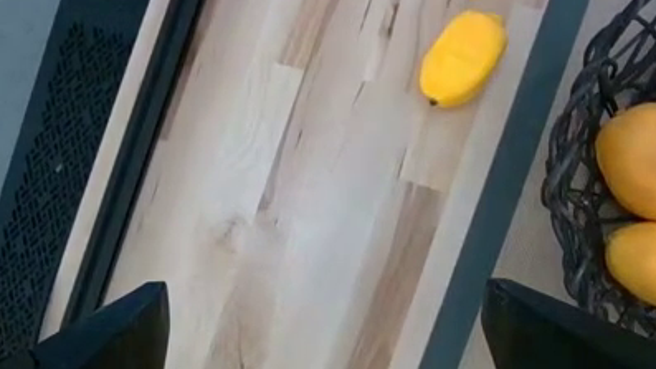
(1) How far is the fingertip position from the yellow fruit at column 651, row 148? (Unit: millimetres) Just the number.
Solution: 303
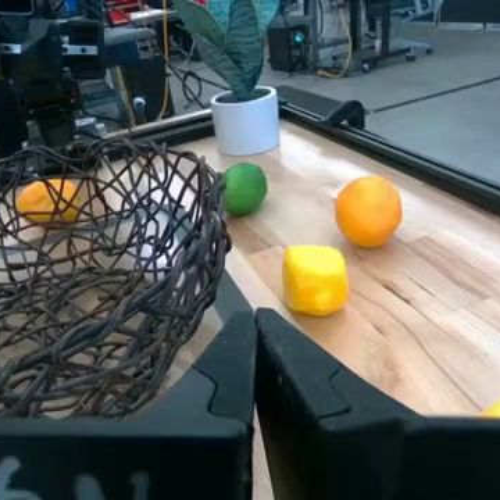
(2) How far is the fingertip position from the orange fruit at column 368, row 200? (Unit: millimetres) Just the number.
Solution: 293
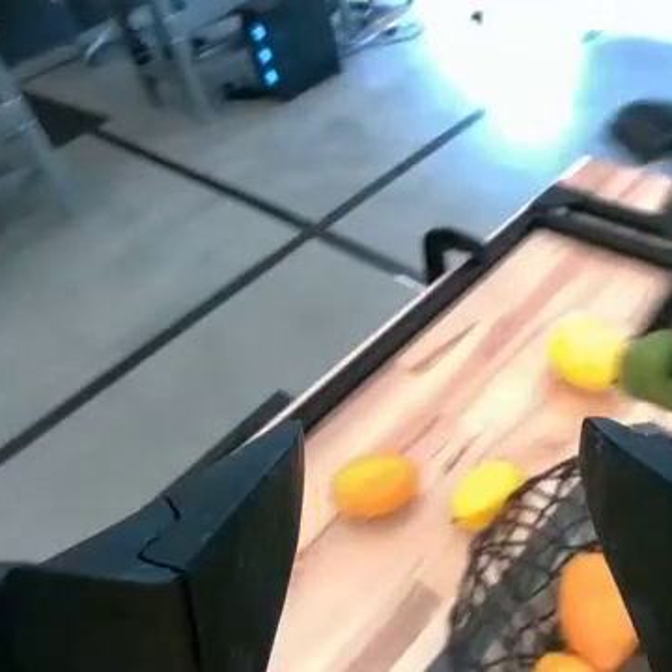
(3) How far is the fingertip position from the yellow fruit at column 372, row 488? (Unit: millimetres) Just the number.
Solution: 435
